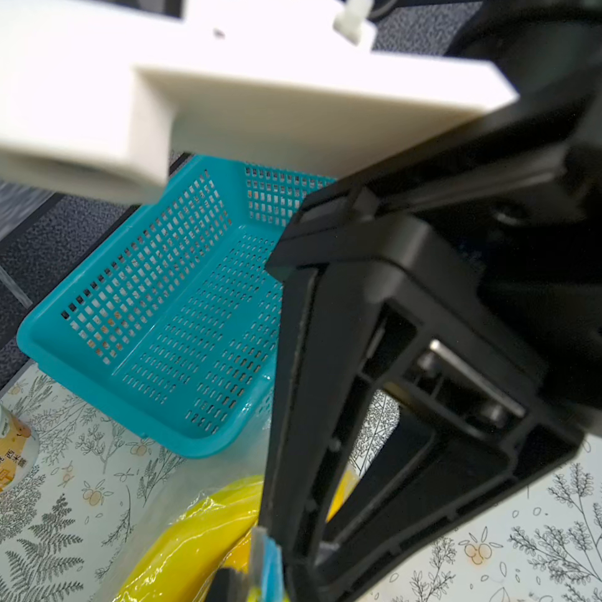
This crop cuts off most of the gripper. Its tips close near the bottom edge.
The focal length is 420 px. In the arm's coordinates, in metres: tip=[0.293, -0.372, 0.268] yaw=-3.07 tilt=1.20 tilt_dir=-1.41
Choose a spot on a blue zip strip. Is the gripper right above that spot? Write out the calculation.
Blue zip strip: at (272, 572)
Where the gripper would land: (254, 585)
Offset right in the image ≈ 0.007 m
Offset up in the image ≈ -0.001 m
Image right, in the arm's axes = (cos(yaw), sin(yaw)) = (cos(-3.07), sin(-3.07)) = (-0.997, -0.072)
Image up, in the arm's axes = (-sin(yaw), cos(yaw)) = (0.072, -0.997)
Move = offset right × image right + offset up × image up = 0.007 × (-0.997, -0.072) + (-0.001) × (0.072, -0.997) = (-0.007, 0.000) m
New position = tip + move = (0.293, -0.372) + (-0.007, 0.000) = (0.286, -0.372) m
Distance to move = √((-0.007)² + 0.000²) = 0.007 m
Lined up (within 0.02 m)? 0.007 < 0.02, so yes
